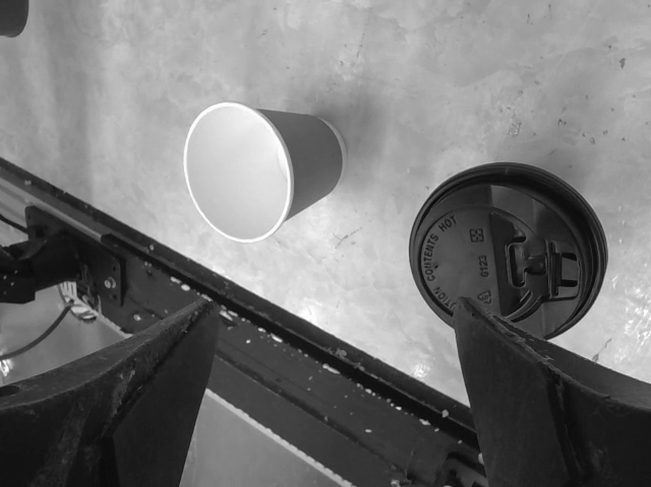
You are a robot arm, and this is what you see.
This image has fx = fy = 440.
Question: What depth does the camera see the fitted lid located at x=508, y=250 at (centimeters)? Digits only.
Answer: 19.3

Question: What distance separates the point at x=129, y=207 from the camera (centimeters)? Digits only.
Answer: 50.2

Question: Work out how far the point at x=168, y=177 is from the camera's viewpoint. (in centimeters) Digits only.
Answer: 45.2

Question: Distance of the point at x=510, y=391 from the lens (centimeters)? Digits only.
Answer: 9.8

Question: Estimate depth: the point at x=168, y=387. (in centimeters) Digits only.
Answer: 10.8

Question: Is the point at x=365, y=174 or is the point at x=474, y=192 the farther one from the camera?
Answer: point at x=365, y=174

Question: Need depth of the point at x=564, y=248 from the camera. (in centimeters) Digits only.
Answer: 17.7

